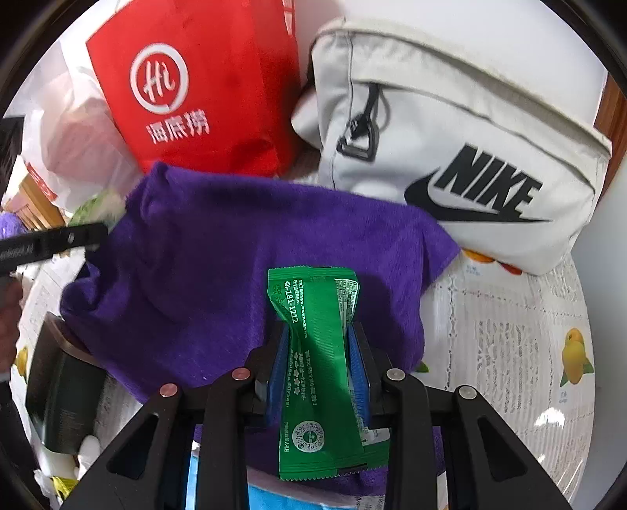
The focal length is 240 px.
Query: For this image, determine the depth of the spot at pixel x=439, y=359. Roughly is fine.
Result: 15 cm
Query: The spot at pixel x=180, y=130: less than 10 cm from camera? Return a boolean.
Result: false
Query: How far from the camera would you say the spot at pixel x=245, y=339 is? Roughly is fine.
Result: 16 cm
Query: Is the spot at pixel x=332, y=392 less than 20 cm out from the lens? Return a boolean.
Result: true
